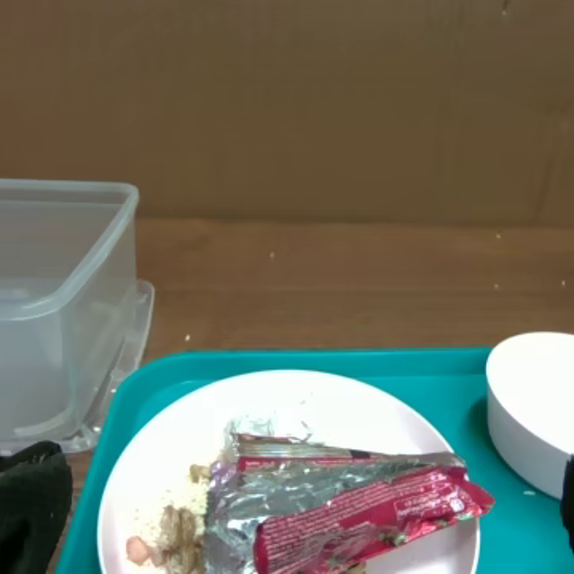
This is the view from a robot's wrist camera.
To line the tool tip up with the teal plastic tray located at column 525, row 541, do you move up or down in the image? down
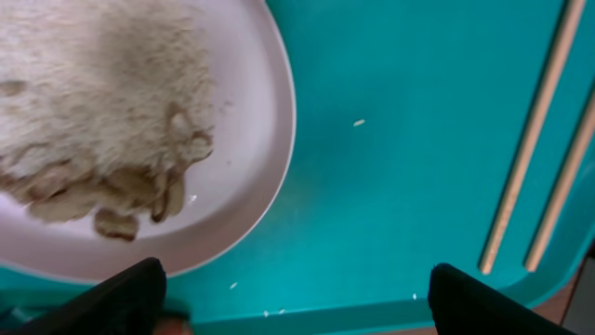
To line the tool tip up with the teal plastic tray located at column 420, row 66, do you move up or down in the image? up
